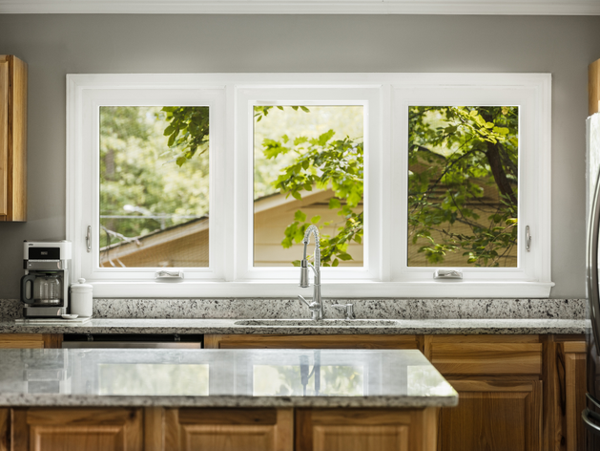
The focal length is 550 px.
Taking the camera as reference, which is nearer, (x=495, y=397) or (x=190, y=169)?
(x=495, y=397)

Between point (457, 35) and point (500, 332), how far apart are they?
1.61 metres

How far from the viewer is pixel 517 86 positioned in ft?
9.95

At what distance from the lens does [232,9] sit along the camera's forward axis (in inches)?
118

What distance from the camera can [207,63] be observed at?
3041mm

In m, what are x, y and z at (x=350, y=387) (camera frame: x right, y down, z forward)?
(0.13, 0.41, 1.39)

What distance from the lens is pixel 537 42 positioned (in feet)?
9.91

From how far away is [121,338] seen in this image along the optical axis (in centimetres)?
261

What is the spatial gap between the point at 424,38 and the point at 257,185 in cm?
124

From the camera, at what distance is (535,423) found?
8.34 feet

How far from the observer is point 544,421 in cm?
255

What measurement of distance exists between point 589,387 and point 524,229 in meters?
1.02

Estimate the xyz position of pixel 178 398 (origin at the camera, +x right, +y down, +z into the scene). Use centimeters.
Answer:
(-29, 41, 132)

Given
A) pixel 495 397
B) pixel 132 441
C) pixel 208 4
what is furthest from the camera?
pixel 208 4

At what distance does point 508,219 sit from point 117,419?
7.97 feet

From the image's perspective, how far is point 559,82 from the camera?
3.01m

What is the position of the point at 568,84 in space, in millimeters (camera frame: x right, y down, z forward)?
(1477, -775, 3014)

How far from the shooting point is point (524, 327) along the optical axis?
2580mm

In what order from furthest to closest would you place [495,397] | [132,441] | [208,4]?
[208,4] → [495,397] → [132,441]

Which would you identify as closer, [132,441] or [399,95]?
[132,441]

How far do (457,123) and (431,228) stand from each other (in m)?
0.61

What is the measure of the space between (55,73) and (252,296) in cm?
164
